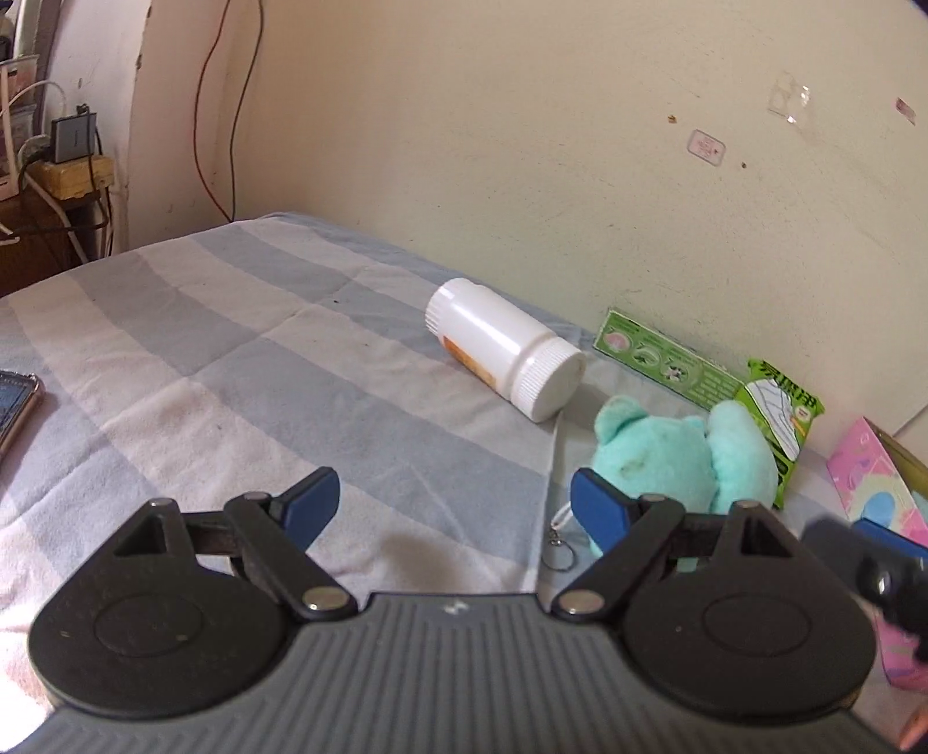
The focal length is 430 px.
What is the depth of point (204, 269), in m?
0.284
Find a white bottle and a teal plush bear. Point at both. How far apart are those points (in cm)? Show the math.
White bottle: pixel (533, 368), depth ≈ 22.3 cm
Teal plush bear: pixel (717, 461), depth ≈ 16.0 cm
Gap across the image ≈ 8.4 cm
Depth gap = 22.3 - 16.0 = 6.3 cm
Total distance = sqrt(gap across the image^2 + depth gap^2) = sqrt(8.4^2 + 6.3^2) = 10.5 cm
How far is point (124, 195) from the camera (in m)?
0.363
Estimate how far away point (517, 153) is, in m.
0.344
